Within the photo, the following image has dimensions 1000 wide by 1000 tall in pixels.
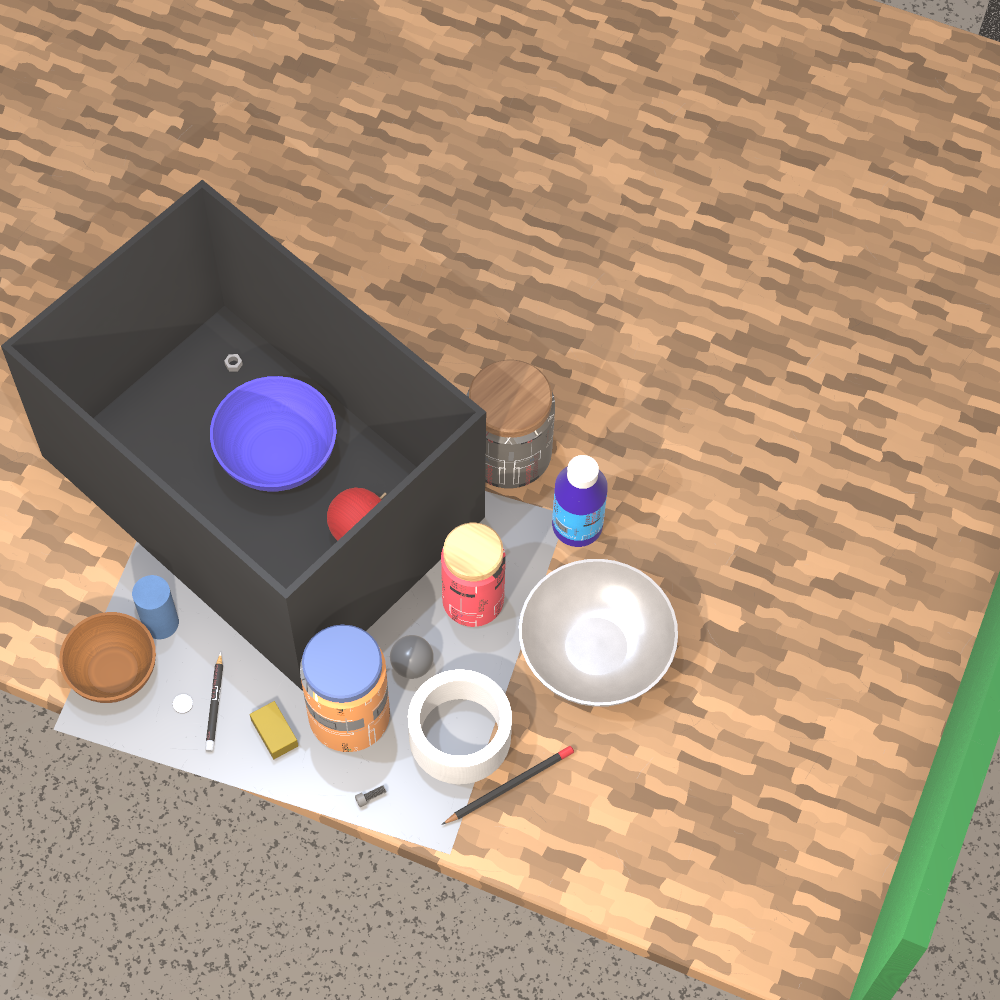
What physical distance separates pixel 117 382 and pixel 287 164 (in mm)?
337

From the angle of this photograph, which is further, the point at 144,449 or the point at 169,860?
the point at 169,860

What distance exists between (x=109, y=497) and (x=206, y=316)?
0.258 m

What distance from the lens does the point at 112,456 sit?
2.007 metres

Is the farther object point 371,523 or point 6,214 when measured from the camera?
point 6,214

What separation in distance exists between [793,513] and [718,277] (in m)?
0.291

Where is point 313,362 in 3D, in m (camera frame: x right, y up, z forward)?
(-0.192, 0.142, 2.222)

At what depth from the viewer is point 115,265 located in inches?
81.71

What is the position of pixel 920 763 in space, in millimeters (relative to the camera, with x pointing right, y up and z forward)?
(405, -254, 2080)

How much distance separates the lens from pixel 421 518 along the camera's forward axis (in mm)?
2048

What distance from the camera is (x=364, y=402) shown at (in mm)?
2195

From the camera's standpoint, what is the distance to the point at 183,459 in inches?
87.24

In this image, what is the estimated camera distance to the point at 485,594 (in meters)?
2.069

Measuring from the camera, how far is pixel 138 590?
2073 millimetres

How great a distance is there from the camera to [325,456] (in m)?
2.164

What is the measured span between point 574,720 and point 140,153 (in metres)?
0.817

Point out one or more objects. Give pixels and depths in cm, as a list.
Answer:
- block (274, 730): 206.7 cm
- ball (411, 656): 207.9 cm

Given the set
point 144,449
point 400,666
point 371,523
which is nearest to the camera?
point 371,523
